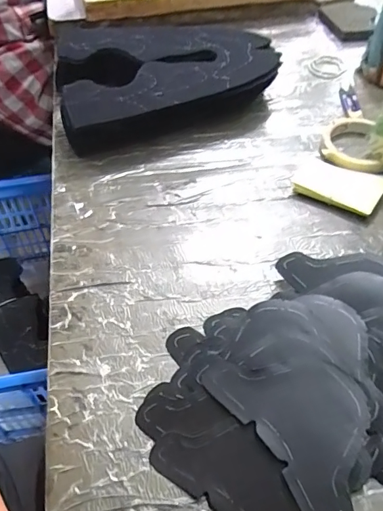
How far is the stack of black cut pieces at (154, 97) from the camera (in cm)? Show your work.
Edges: (55, 74), (277, 74)
Physical size ≈ 32.2 cm
Apparent size = 277 - 55 = 222 px
Focal length ≈ 440 px
Distance from the camera = focal length · physical size / apparent size = 440 · 32.2 / 222 = 63.8 cm
